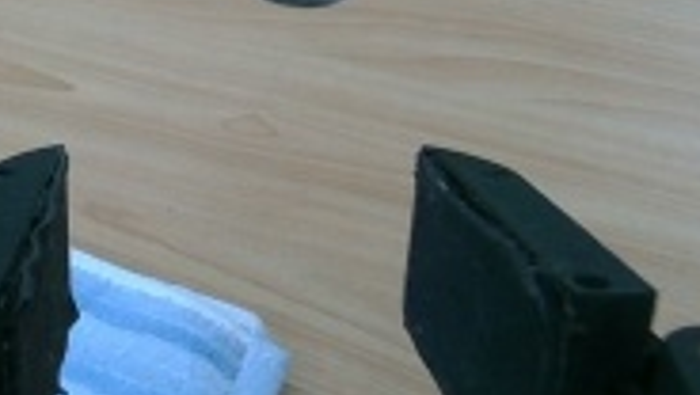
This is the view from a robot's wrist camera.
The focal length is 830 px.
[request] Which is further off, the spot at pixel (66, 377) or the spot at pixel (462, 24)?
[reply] The spot at pixel (462, 24)
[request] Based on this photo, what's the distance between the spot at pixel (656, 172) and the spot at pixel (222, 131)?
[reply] Approx. 0.147 m
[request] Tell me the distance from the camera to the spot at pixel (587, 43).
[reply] Approx. 0.349 m
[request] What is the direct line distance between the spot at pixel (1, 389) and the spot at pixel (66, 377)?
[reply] Approx. 0.155 m
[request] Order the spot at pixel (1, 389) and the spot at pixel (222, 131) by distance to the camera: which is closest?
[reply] The spot at pixel (1, 389)
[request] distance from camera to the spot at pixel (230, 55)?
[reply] Approx. 0.330 m
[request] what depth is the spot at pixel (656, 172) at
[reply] Approx. 0.304 m
